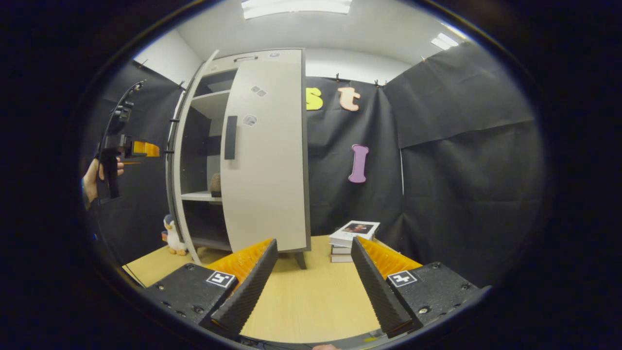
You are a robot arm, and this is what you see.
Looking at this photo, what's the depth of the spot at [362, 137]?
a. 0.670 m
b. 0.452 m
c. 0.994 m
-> c. 0.994 m
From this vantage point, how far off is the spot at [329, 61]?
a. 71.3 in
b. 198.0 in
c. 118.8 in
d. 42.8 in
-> d. 42.8 in
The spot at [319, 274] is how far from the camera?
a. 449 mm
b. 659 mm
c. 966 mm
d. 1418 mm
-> a. 449 mm
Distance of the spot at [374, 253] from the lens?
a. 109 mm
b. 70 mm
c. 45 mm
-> a. 109 mm
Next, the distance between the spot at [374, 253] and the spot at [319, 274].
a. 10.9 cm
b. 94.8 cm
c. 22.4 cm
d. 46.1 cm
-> d. 46.1 cm
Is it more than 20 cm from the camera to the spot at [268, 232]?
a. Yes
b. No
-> a. Yes
